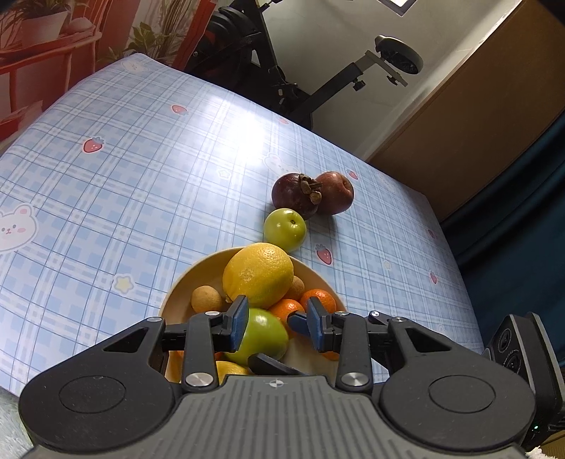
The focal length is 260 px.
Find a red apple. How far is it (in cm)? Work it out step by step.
Pixel: (336, 185)
Edge pixels: (333, 171), (336, 213)
Size in the image = √((336 − 333)² + (213 − 171)²) = 42 px
Actual size ≈ 5.8 cm
Distance from the camera = focal length × actual size ÷ size in the image = 260 × 5.8 ÷ 42 = 35.9 cm
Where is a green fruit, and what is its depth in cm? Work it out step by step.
Pixel: (285, 227)
Edge pixels: (266, 218), (304, 238)
Size in the image = √((304 − 266)² + (238 − 218)²) = 43 px
Actual size ≈ 4.6 cm
Distance from the camera = focal length × actual size ÷ size in the image = 260 × 4.6 ÷ 43 = 27.8 cm
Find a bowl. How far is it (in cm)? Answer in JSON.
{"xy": [207, 271], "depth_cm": 21.7}
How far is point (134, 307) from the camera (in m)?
0.189
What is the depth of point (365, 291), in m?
0.340
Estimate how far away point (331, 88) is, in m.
0.915
